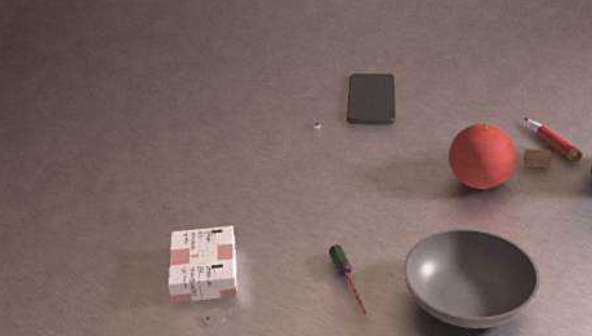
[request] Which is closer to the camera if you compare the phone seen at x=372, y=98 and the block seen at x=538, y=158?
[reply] Looks like the block.
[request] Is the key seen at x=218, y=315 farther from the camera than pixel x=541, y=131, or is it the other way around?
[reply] Pixel x=541, y=131 is deeper.
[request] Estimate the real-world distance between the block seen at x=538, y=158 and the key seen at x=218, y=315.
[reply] roughly 0.465 meters
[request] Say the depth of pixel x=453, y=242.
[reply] Close to 0.826 meters.
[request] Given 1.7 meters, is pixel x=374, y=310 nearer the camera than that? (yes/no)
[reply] Yes.
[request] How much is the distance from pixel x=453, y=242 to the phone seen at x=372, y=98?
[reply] Somewhere around 0.363 meters.
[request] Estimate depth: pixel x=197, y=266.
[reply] It's 0.813 meters away.
